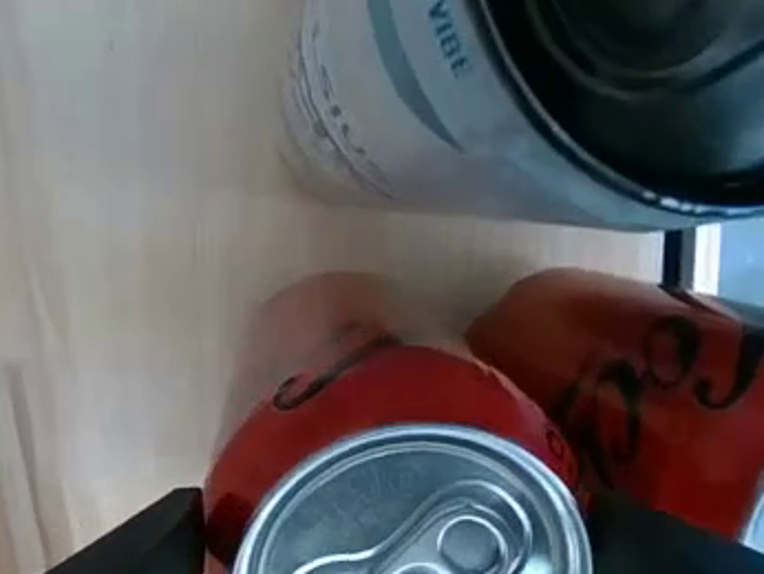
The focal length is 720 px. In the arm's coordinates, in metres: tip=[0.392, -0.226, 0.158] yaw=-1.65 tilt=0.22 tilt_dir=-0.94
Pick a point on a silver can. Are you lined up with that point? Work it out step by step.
Silver can: at (619, 89)
Where the gripper would land: (416, 516)
Error right in the picture ≈ 0.006 m
Error up in the picture ≈ 0.054 m
Picture right, in the arm's axes = (cos(yaw), sin(yaw)) = (cos(-1.65), sin(-1.65)) = (-0.079, -0.997)
Picture up, in the arm's axes = (-sin(yaw), cos(yaw)) = (0.997, -0.079)
Move = error right × picture right + error up × picture up = 0.006 × (-0.079, -0.997) + 0.054 × (0.997, -0.079) = (0.053, -0.010) m
Target = tip + move = (0.392, -0.226) + (0.053, -0.010) = (0.445, -0.236) m
Distance to move = √(0.053² + (-0.010)²) = 0.054 m
Lined up (within 0.02 m)? 0.054 ≥ 0.02, so no
